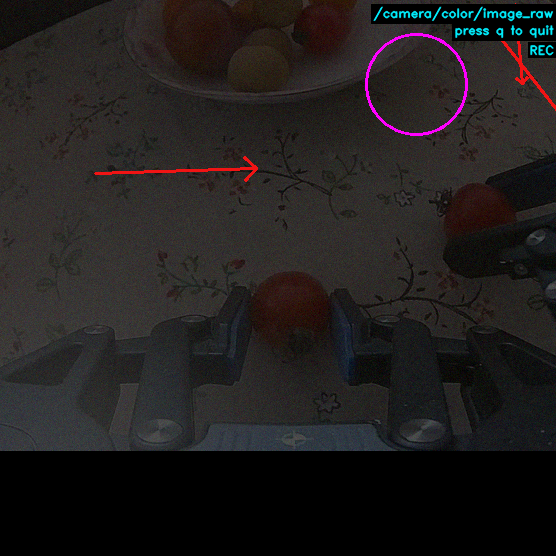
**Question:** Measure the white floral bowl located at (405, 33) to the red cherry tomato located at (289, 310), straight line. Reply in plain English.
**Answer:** Approximately 6.6 inches.

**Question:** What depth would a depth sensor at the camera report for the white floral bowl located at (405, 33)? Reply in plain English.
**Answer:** It's about 8.7 inches away.

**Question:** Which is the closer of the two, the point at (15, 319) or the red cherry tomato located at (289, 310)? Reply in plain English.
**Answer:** The red cherry tomato located at (289, 310) sits closer.

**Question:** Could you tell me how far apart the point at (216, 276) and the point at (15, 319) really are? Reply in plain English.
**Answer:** They're about 3.9 inches apart.

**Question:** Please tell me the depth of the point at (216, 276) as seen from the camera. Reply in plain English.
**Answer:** Its depth is about 7.3 inches.

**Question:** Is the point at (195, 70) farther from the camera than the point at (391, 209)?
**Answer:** yes

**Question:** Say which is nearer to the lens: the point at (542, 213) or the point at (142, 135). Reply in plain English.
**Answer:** That's the point at (542, 213).

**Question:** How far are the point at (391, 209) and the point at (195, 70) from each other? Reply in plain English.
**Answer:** Close to 4.9 inches.

